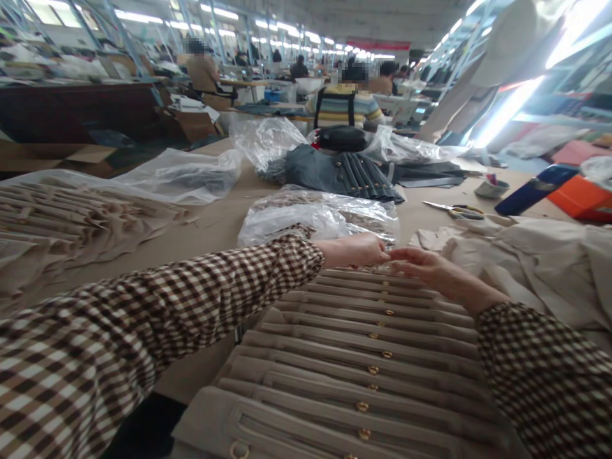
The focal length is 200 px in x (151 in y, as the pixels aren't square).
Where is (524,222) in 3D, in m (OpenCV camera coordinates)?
(0.421, -0.019, 0.357)

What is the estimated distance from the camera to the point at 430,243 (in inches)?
17.95

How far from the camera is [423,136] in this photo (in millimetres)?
885

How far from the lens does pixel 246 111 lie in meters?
1.71

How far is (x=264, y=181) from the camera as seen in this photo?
0.67 meters

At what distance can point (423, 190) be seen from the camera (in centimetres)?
69.0

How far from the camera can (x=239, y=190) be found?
621 mm

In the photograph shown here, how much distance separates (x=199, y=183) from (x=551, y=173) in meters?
0.96

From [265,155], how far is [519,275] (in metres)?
0.69

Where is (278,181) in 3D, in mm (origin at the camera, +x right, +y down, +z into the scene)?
(-88, -206, 663)

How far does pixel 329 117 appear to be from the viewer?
1280 mm

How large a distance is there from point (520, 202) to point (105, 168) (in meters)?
3.16

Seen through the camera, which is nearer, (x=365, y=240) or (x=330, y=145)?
(x=365, y=240)

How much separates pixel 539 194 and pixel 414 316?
1.985 feet

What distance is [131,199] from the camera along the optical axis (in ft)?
1.80

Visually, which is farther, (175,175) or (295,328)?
(175,175)

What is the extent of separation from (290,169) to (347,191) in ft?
0.65

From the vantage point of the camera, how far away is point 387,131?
0.79 metres

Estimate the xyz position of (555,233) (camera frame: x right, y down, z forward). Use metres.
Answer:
(0.427, 0.008, 0.312)

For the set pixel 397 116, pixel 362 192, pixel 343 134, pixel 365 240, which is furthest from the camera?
pixel 397 116

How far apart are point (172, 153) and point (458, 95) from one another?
1.12 metres

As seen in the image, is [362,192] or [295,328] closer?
[295,328]

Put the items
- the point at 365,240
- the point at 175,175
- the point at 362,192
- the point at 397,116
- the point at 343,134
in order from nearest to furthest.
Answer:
the point at 365,240 → the point at 362,192 → the point at 175,175 → the point at 343,134 → the point at 397,116
